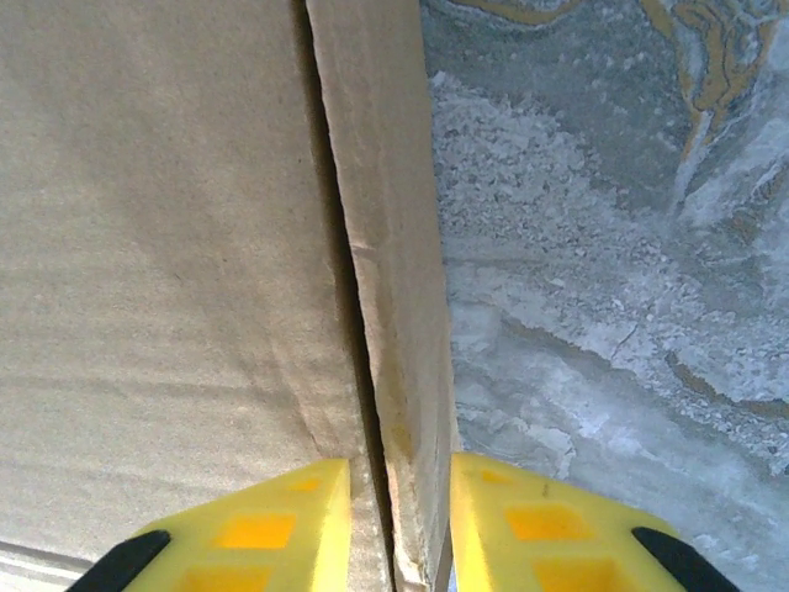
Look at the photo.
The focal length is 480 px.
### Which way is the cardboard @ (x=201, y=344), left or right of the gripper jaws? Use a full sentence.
To reach the cardboard @ (x=201, y=344), the hand has to go left.

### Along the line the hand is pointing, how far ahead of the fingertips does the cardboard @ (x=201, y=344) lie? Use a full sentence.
The fingertips would come level with the cardboard @ (x=201, y=344) after a forward move of 2.3 inches.

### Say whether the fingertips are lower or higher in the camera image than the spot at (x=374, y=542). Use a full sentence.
The fingertips are higher in the camera image.

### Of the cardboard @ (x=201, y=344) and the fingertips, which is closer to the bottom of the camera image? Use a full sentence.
The fingertips are nearer the bottom of the camera image than the cardboard @ (x=201, y=344).

